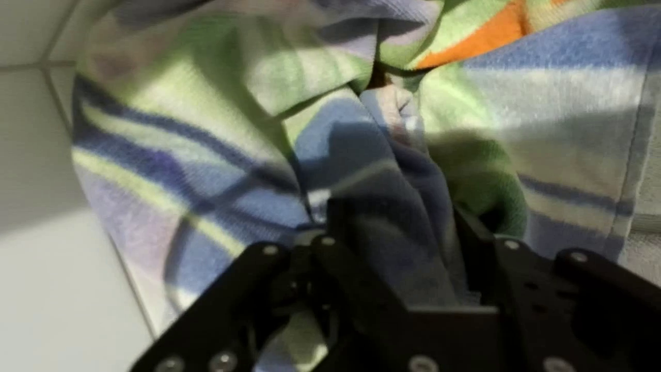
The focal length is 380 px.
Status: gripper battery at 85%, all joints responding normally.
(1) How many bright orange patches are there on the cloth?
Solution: There is one bright orange patch, near the top.
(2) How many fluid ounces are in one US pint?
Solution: There are 16 US fluid ounces in one US pint.
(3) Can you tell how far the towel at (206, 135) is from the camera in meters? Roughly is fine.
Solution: 0.15 m
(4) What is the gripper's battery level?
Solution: The gripper's battery is at 85%.
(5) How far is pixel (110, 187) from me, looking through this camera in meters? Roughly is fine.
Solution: 0.15 m
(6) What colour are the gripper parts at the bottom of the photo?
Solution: The gripper parts are black.
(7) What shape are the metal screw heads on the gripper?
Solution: Round
